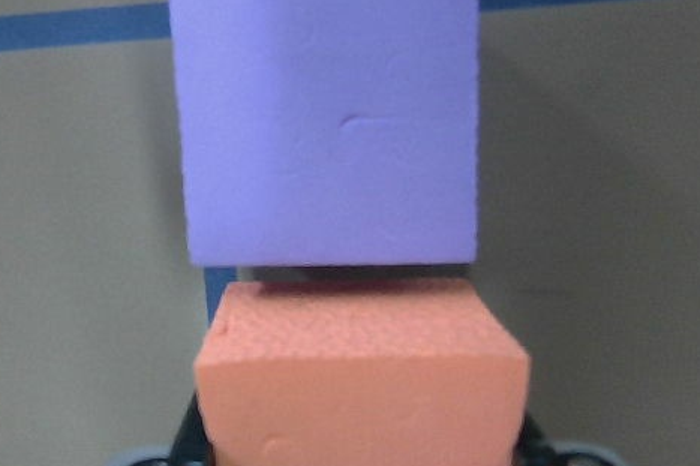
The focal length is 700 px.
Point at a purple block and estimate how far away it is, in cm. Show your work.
Location: (327, 116)
Edges: (179, 119), (477, 114)
Size in the image = √((477 - 179)² + (119 - 114)²) = 298 px
Real size ≈ 5.9 cm
Depth = focal length × real size / size in the image = 700 × 5.9 / 298 = 13.9 cm
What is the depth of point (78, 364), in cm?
22.1
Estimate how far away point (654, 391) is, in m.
0.208
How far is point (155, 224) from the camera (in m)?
0.210
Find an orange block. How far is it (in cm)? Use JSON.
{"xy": [361, 423], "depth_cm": 12.6}
